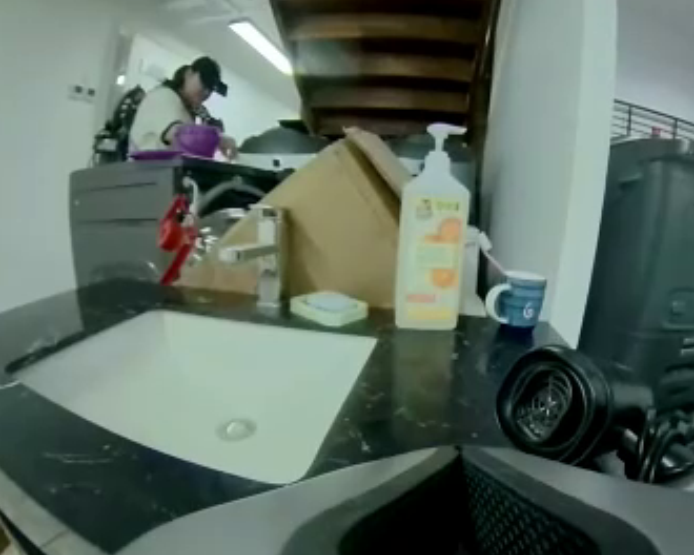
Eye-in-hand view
Tell me the distance from the camera to point 379,221. (Unit: centimeters) A rough figure will do. Return JSON. Answer: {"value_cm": 52}
Tell me the distance from the camera to point 608,55. (Unit: centimeters) A rough figure will do. Return JSON. Answer: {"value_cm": 51}
Tell me the distance from the camera to point 516,225. (Unit: centimeters) A rough figure will do. Return JSON. Answer: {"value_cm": 114}
Tell me the distance from the camera to point 488,339. (Unit: centimeters) A rough figure will do. Return JSON. Answer: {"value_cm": 43}
Tell me the distance from the camera to point 528,438. (Unit: centimeters) A rough figure will do. Return JSON. Answer: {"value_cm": 14}
Tell me the distance from the camera to point 383,307. (Unit: centimeters) A rough figure will do. Return JSON. Answer: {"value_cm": 57}
how far apart point 516,225 and point 383,307
(Unit: centimeters) A rough figure will do. Return JSON. Answer: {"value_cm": 87}
In three-dimensional space, how far apart are point 488,339 and point 266,310? (Unit: centimeters) A rough figure will do. Return JSON. Answer: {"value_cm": 38}
